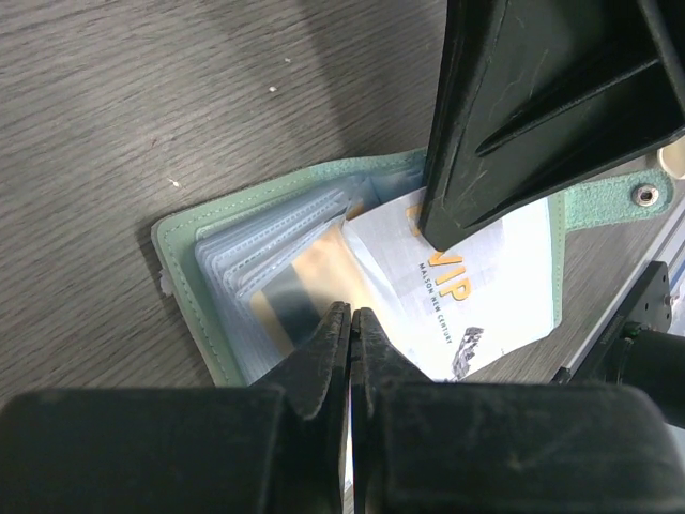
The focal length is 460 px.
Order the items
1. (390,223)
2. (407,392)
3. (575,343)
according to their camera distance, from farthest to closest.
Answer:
(575,343)
(390,223)
(407,392)

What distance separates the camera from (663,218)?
0.389 meters

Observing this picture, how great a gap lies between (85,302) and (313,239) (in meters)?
0.065

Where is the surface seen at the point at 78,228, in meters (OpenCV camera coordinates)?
(-0.068, -0.007, 0.121)

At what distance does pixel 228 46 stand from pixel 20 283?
8.7 cm

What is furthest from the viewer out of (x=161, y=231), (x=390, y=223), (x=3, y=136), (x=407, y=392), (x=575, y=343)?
(x=575, y=343)

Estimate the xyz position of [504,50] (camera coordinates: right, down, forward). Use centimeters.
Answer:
(4.1, -5.2, 11.6)

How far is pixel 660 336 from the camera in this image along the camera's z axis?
317mm

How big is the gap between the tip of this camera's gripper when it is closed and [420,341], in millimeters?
38

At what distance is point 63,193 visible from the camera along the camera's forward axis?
0.118 metres

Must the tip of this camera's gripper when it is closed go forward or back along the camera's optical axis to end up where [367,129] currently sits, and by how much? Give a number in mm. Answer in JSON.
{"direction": "forward", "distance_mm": 28}

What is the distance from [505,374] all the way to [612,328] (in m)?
0.132

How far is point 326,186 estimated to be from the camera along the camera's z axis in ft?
0.506

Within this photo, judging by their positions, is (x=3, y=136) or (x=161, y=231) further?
(x=161, y=231)

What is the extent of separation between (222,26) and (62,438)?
13.5 centimetres

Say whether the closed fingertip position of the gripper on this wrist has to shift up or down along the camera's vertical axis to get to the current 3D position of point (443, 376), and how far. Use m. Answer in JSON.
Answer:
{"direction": "down", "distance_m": 0.029}

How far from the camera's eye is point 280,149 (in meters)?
0.155

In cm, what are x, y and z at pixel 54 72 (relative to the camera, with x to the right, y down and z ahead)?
(-7.0, -4.5, 11.4)

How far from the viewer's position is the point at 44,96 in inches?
4.47

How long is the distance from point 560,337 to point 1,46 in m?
0.304

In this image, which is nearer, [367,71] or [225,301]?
[225,301]

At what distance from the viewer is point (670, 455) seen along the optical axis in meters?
0.030

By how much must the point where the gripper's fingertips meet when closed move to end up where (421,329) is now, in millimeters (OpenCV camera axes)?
(27, 8, 21)

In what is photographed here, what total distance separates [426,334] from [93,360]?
0.109 m

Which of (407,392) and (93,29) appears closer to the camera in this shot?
(407,392)

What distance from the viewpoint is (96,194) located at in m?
0.123

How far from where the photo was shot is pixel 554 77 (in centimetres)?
12.1
